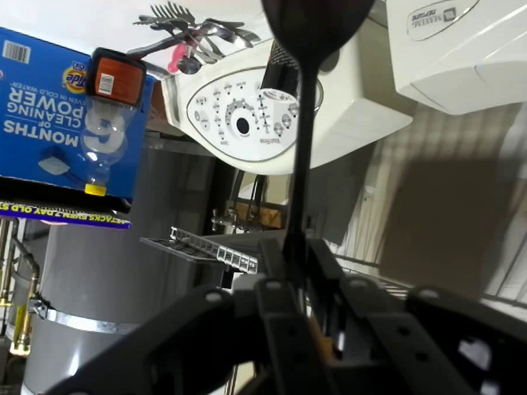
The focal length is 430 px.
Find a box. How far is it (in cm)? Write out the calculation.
Position in the image: (28, 163)
Edges: (44, 219), (72, 50)
Apparent span = √((72 - 44)² + (219 - 50)²) = 171 px
Real span ≈ 31.0 cm
Distance = focal length × real span / apparent span = 430 × 31.0 / 171 = 78.0 cm
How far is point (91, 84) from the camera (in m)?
0.739
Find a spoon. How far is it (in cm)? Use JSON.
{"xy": [315, 25], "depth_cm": 15.7}
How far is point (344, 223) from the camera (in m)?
0.955
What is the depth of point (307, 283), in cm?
15.4
